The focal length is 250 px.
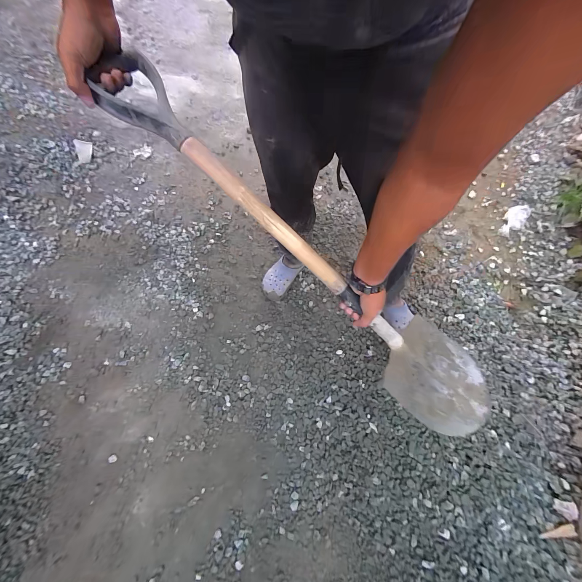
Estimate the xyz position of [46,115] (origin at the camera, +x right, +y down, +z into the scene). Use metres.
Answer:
(-1.172, -0.843, 1.222)

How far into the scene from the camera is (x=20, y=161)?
116.6 cm

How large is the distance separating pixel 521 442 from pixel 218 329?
1.079 m

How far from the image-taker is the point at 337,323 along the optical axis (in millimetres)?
1062

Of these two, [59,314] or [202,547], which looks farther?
[59,314]

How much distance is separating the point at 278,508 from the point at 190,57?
2.159 meters

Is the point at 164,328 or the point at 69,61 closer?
the point at 69,61

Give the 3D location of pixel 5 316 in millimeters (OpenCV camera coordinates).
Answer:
(-1092, 98, 976)

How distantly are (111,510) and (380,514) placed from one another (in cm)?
86.0

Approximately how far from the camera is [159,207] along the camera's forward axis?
119.3 cm

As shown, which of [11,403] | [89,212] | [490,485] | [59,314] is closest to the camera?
[490,485]

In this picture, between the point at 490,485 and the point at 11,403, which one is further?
the point at 11,403

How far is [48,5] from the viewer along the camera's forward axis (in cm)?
140.0

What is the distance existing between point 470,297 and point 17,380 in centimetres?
172.3

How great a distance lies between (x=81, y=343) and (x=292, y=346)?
824mm

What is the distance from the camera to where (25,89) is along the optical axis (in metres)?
1.226

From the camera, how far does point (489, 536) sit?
0.734 meters

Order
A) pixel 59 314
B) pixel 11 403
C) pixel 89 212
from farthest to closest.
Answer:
pixel 89 212 → pixel 59 314 → pixel 11 403

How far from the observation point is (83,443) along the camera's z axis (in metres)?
0.889

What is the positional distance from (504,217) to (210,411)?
1.509m

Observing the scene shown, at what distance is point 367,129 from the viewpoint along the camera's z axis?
1.892 feet

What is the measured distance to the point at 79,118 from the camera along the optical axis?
4.067 feet

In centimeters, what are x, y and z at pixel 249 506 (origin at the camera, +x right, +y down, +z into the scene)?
(-13.3, 69.2, 81.9)
